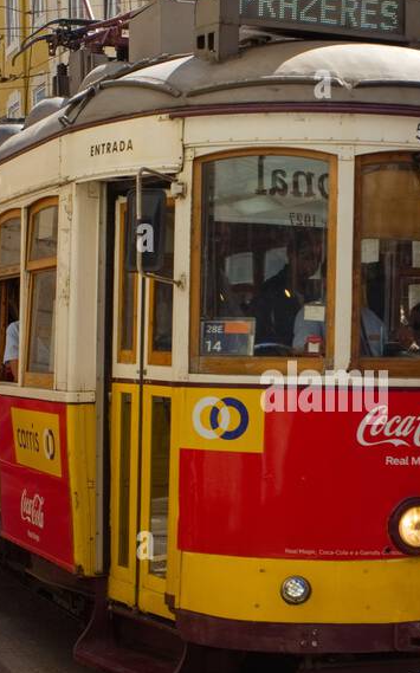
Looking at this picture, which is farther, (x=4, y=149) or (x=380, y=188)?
(x=4, y=149)

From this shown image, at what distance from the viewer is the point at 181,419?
25.0 ft

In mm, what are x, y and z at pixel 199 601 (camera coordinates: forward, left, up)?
(7407, 52, -1244)

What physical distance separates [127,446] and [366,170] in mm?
1979

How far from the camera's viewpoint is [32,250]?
31.7 ft

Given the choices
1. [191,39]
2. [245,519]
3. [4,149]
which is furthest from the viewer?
[4,149]

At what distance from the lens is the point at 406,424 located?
288 inches

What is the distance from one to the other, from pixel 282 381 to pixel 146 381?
99cm

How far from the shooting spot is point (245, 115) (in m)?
7.51

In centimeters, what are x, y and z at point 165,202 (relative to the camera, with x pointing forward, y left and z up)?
(782, 22, 65)

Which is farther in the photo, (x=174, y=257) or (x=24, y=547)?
(x=24, y=547)

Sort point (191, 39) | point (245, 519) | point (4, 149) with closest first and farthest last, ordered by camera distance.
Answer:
point (245, 519), point (191, 39), point (4, 149)

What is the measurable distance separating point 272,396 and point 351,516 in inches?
26.0

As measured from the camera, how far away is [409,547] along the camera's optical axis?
724cm

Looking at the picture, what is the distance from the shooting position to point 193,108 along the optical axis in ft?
25.1

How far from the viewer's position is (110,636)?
8.63 meters

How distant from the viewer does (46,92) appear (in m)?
35.8

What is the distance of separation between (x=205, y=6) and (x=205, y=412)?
2032 millimetres

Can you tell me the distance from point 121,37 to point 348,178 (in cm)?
486

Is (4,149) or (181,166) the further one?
(4,149)

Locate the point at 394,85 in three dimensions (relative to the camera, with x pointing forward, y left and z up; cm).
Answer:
(749, -87, 117)

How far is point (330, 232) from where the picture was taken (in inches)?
288

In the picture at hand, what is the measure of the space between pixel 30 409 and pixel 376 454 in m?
3.01
